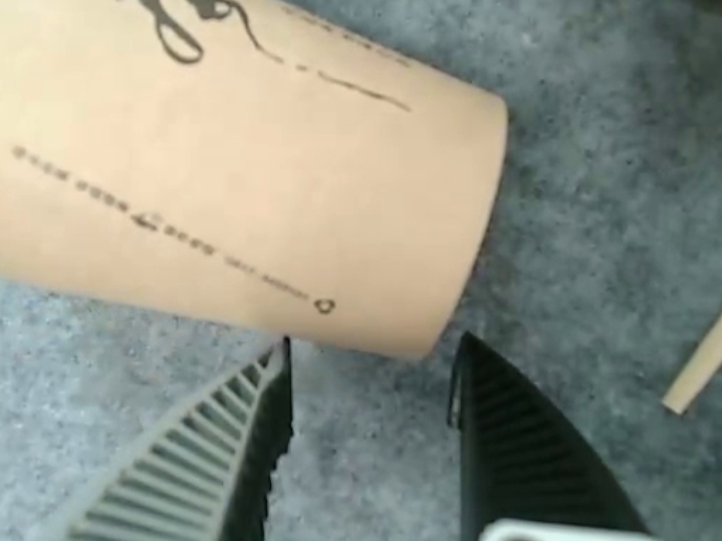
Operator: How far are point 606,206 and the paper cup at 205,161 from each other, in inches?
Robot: approximately 4 in
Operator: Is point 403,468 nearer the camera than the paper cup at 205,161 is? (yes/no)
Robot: no
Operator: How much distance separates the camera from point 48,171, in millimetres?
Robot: approximately 91 mm
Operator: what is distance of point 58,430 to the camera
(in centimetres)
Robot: approximately 16 cm
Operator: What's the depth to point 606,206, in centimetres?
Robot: approximately 15 cm
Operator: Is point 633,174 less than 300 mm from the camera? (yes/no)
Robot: yes
